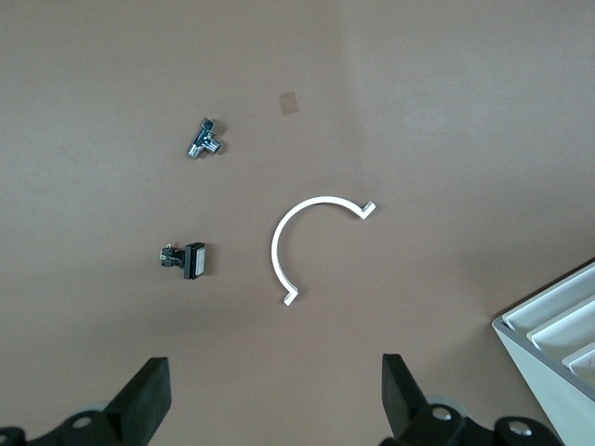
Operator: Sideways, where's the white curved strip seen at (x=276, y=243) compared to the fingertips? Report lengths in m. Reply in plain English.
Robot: In the left-right direction, the white curved strip seen at (x=276, y=243) is displaced from the claw by 0.026 m left.
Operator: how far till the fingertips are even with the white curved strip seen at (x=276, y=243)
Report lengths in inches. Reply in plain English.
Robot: The forward offset of the white curved strip seen at (x=276, y=243) from the gripper's fingertips along the gripper's pointing direction is 14.6 in.
